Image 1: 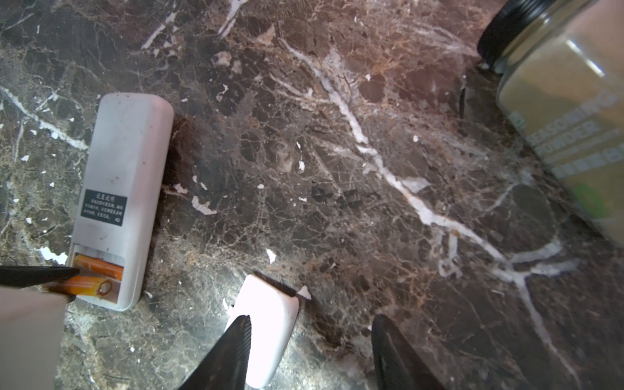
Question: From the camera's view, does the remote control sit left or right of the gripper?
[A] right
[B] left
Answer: [B] left

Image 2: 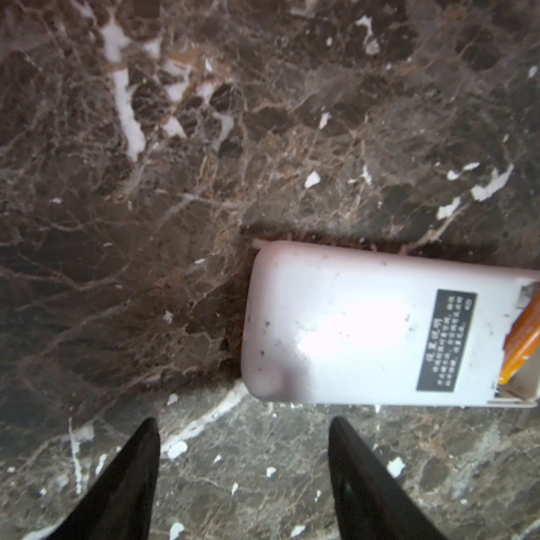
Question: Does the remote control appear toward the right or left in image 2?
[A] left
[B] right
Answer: [B] right

